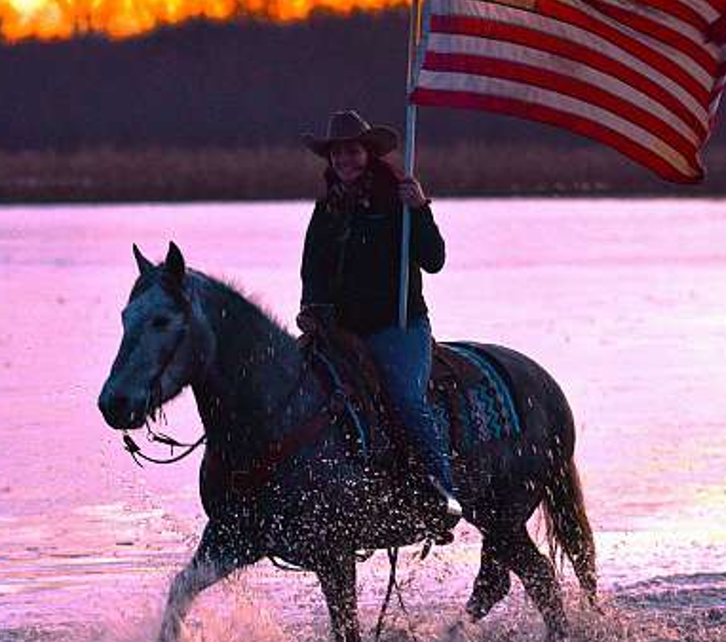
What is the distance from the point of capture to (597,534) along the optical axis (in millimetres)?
23556

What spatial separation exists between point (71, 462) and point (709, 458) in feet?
14.4

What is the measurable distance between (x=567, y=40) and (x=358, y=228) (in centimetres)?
267

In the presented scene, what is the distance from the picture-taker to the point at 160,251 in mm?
66918

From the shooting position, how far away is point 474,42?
20051 mm

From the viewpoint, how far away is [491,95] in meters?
19.8

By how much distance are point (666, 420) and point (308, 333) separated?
14823 mm

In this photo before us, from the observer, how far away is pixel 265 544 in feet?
57.1

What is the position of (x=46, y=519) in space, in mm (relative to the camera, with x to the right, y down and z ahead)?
(-1857, 1165, 24489)

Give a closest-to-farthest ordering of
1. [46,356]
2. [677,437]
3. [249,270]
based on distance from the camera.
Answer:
[677,437]
[46,356]
[249,270]

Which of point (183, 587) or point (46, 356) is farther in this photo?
point (46, 356)

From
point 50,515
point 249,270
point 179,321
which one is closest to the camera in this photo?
point 179,321

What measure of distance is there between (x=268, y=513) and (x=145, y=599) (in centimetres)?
287

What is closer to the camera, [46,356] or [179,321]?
[179,321]

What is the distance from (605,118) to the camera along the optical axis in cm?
2052

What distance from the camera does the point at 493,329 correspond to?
146 feet

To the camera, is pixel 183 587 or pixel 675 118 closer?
pixel 183 587

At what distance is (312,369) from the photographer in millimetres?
17796

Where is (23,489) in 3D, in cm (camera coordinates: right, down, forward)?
(-217, 108, 2667)

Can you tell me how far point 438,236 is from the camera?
1802 centimetres

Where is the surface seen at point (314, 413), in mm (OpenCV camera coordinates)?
(-205, 390, 17655)

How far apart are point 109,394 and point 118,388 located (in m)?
0.07

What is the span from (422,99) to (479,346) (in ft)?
3.95
